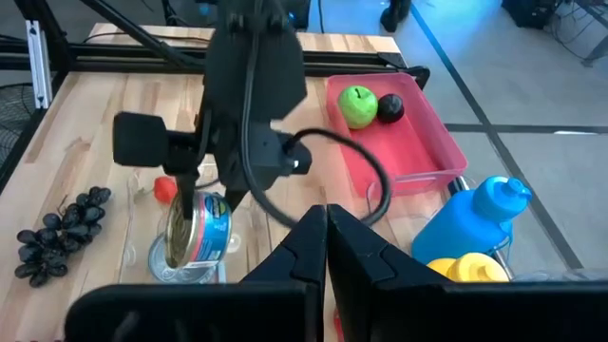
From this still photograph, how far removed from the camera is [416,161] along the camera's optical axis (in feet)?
1.93

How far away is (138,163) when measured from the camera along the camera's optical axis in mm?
248

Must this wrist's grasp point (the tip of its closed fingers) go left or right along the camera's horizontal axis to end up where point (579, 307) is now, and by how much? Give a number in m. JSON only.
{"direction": "right", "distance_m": 0.021}

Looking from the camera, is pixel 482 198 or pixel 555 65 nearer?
pixel 482 198

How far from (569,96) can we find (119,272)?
3.12 meters

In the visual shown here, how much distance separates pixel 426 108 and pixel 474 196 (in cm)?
29.1

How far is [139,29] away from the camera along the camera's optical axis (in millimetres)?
586

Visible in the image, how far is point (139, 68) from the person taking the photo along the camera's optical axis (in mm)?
649

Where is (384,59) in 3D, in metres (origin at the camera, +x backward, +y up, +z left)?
(-0.753, 0.266, -0.199)

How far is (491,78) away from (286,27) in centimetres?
274.3

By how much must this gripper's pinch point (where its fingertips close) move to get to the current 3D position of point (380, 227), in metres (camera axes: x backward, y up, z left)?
(-0.389, -0.077, -0.115)

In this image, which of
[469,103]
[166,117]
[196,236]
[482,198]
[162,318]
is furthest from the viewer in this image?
[469,103]

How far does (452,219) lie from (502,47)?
120.60 inches

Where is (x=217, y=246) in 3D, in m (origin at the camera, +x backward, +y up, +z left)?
(-0.315, -0.080, 0.087)

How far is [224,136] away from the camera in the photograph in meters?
0.26

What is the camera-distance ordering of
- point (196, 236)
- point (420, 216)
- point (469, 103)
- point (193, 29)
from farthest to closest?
point (469, 103), point (193, 29), point (420, 216), point (196, 236)

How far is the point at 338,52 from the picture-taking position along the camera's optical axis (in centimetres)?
75.9

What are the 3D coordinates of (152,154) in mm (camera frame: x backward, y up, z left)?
(-251, 11, 122)

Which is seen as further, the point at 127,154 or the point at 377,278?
the point at 127,154

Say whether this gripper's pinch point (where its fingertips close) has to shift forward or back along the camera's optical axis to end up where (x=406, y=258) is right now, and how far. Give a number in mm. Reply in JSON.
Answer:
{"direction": "back", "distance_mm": 42}

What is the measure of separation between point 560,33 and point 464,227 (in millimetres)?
3814

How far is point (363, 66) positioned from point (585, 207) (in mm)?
1790

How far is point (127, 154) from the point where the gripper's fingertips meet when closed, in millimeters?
199

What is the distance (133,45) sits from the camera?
2.217ft

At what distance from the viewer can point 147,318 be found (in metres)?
0.03

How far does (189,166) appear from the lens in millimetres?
276

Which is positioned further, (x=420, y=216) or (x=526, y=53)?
(x=526, y=53)
